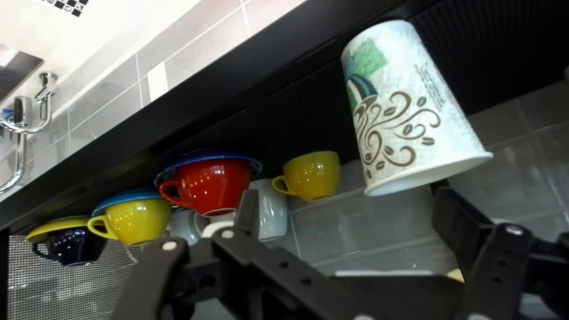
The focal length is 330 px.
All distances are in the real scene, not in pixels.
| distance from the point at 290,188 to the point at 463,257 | 41 cm |
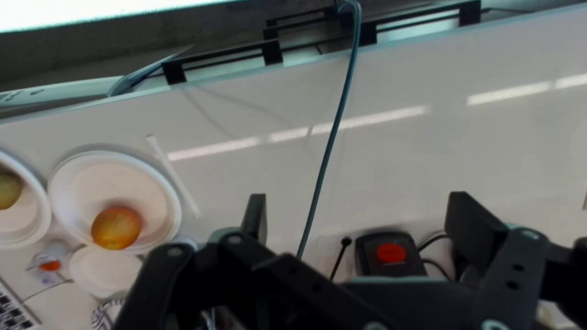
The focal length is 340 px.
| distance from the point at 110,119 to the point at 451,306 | 58 cm |
